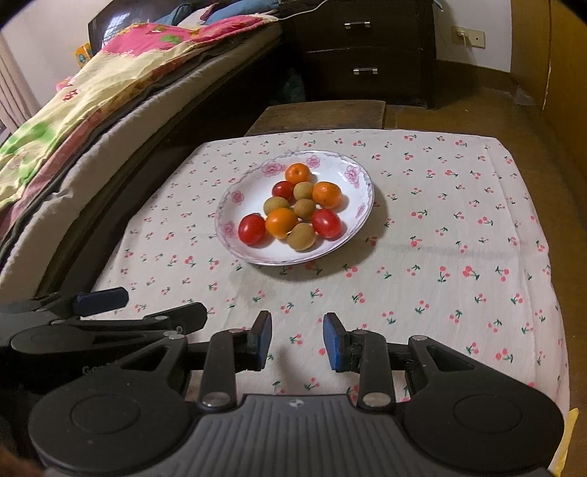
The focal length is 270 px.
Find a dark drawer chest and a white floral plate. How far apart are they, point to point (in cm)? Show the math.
Dark drawer chest: at (351, 48), depth: about 79.0 cm
White floral plate: at (245, 197), depth: about 35.1 cm
Gap across the image: about 74.4 cm
Depth gap = 79.0 - 35.1 = 43.9 cm
Total distance = sqrt(gap across the image^2 + depth gap^2) = sqrt(74.4^2 + 43.9^2) = 86.4 cm
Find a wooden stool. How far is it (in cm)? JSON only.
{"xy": [357, 113], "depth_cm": 47.7}
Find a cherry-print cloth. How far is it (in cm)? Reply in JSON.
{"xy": [447, 259], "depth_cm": 24.6}
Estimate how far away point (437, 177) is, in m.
0.312
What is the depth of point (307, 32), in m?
0.775
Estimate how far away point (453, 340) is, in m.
0.202
